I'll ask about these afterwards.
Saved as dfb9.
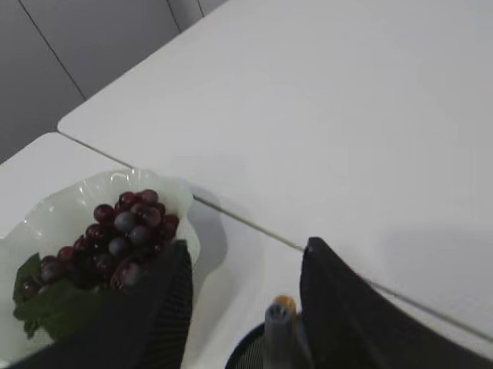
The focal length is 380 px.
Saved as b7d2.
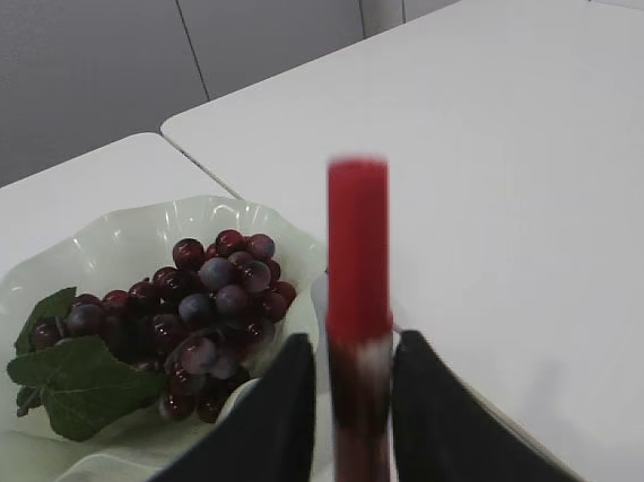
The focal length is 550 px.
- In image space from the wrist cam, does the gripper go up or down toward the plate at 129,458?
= down
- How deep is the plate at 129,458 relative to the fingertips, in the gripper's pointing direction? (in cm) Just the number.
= 9.0
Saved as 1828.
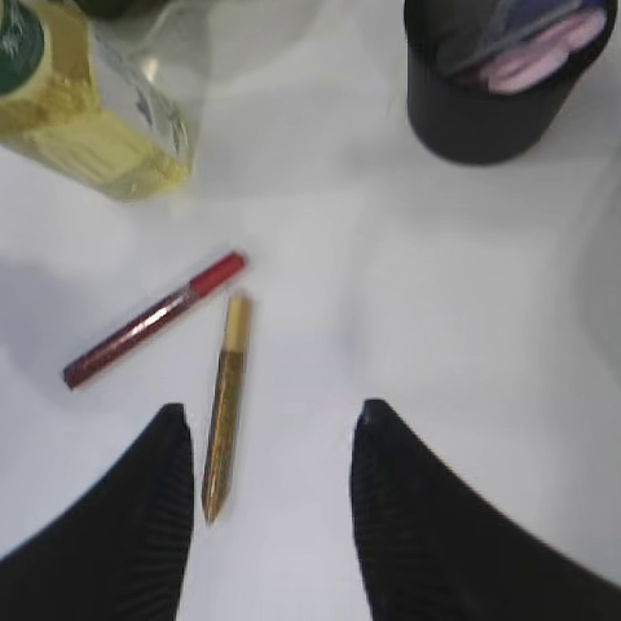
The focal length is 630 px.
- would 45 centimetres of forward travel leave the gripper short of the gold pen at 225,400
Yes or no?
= No.
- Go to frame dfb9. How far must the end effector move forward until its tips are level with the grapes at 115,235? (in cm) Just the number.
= 20.1
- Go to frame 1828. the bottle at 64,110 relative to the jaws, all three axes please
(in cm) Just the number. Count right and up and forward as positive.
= -8.2, 3.0, 17.8
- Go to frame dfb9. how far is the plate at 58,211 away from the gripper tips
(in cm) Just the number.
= 37.1
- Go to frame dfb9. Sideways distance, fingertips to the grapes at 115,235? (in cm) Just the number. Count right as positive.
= -11.7
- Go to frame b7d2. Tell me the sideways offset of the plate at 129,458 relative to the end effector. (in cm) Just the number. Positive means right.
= -9.9
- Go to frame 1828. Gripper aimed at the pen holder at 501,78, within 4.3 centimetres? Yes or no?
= No.
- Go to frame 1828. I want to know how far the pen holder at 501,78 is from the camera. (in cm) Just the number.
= 25.9
